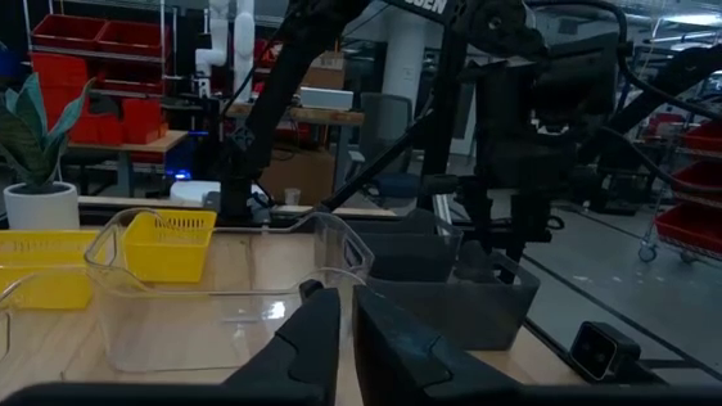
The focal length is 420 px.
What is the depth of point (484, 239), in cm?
52.1
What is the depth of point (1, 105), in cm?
56.3
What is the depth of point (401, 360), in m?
0.068
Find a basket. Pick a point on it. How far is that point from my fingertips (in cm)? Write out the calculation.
Where the fingertips would meet: at (352, 307), depth ≈ 11.0 cm
Basket: at (154, 252), depth ≈ 54.2 cm
Ahead = object depth − fingertip depth = 54.2 − 11.0 = 43.2 cm
Right of the fingertips ≈ -21.8 cm
Down from the fingertips ≈ 0.4 cm
Straight-line distance = √(ahead² + right² + down²) = √(43.2² + (-21.8)² + 0.4²) = 48.4 cm
